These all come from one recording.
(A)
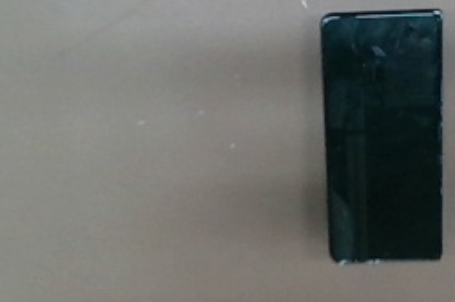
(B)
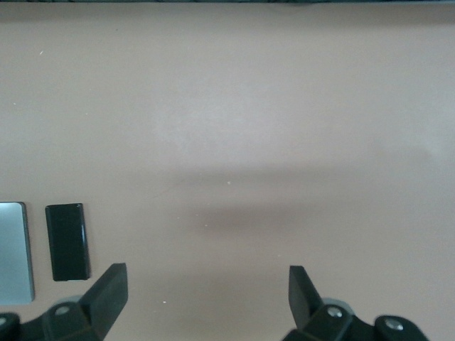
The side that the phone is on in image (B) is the left.
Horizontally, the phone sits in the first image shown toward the right.
